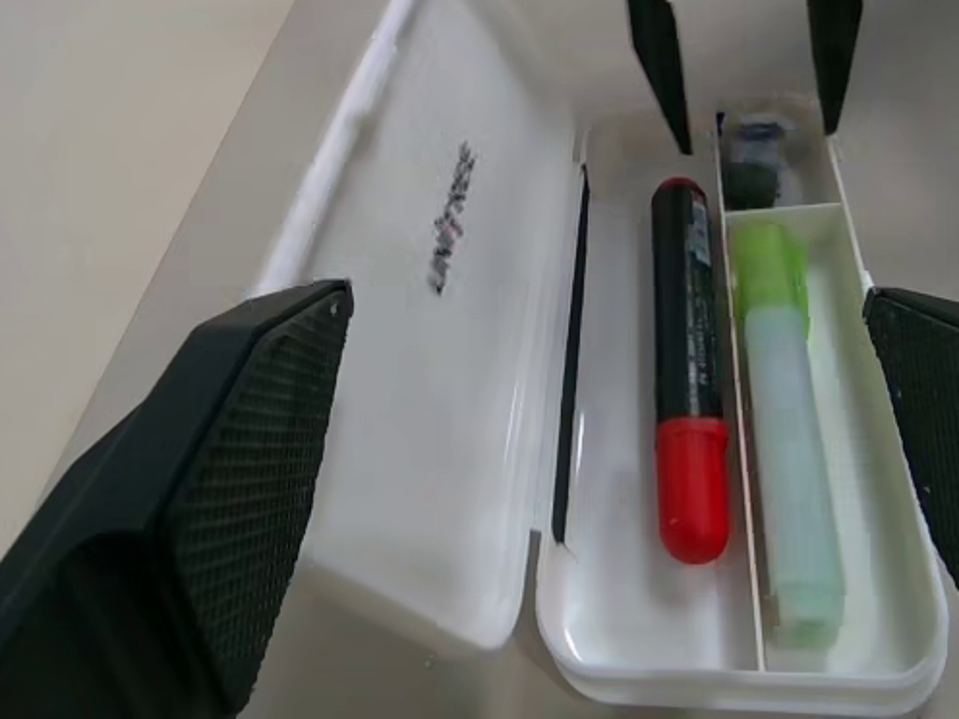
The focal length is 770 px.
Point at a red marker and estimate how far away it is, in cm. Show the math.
Location: (687, 370)
Opposite edges: (655, 371), (721, 370)
Size in pixels = sqrt((721 - 655)^2 + (371 - 370)^2) = 66 px
Physical size ≈ 1.8 cm
Depth = focal length * physical size / size in pixels = 770 * 1.8 / 66 = 21.0 cm
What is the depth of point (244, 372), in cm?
7.0
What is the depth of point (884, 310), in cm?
9.8
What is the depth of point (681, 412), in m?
0.200
